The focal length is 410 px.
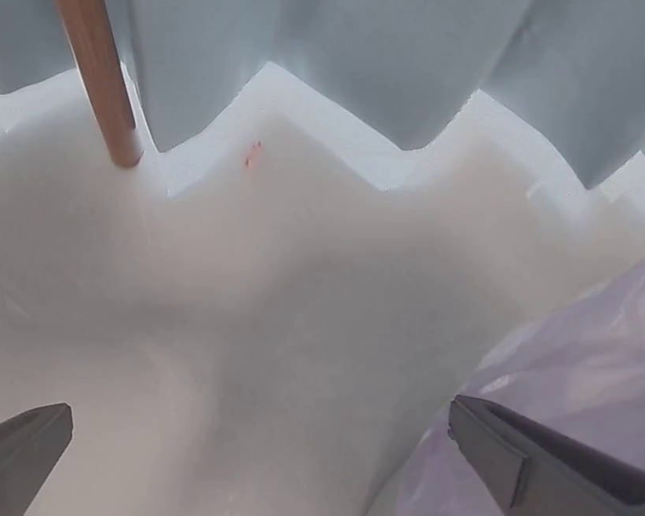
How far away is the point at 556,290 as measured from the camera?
1.144 ft

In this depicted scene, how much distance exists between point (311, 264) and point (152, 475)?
181 millimetres

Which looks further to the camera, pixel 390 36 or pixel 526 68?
pixel 526 68

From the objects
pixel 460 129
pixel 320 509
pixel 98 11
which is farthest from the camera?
pixel 460 129

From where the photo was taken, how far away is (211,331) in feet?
0.885

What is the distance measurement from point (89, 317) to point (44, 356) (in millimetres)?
41

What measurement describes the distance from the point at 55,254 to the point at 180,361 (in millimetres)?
125

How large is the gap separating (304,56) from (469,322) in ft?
0.845

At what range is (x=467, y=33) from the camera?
0.233 metres

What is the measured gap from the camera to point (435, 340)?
30.9 cm

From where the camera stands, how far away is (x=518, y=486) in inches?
2.94

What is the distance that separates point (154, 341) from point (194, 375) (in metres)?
0.036

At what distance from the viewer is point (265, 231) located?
12.18 inches

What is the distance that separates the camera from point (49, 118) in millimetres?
303

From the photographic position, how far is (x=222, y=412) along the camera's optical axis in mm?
251

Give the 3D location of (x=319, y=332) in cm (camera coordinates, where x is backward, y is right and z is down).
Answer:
(-28.9, -0.1, 5.3)

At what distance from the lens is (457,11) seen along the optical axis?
0.225 m

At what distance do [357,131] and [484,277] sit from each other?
0.172 metres

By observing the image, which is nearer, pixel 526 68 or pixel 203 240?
pixel 203 240

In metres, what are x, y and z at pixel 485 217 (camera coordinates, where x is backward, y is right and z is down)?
(-0.364, 0.149, -0.034)

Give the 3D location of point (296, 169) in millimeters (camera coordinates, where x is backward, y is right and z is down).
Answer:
(-339, -21, -75)

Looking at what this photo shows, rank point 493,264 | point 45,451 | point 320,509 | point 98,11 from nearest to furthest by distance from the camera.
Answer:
point 45,451 → point 98,11 → point 320,509 → point 493,264

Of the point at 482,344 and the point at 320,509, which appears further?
the point at 482,344
